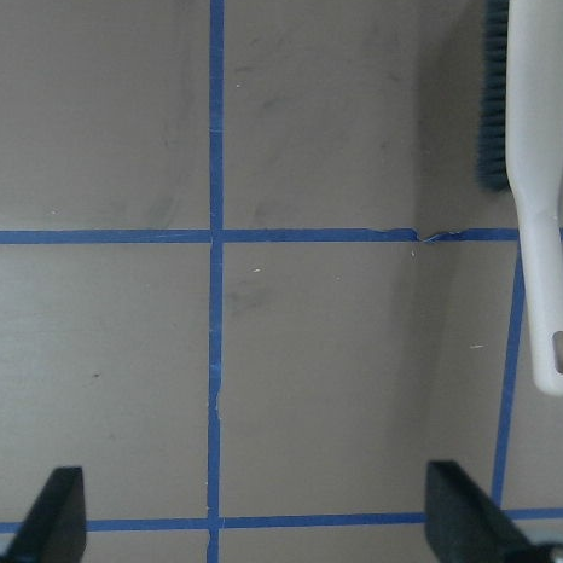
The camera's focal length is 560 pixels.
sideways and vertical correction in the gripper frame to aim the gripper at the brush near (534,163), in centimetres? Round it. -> The gripper should go 20 centimetres right and 11 centimetres up.
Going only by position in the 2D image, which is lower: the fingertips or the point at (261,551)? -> In the 2D image, the point at (261,551) appears lower than the fingertips.
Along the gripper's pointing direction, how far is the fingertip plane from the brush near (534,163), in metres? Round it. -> 0.22 metres or so.
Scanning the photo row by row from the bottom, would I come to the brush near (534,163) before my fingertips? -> No.
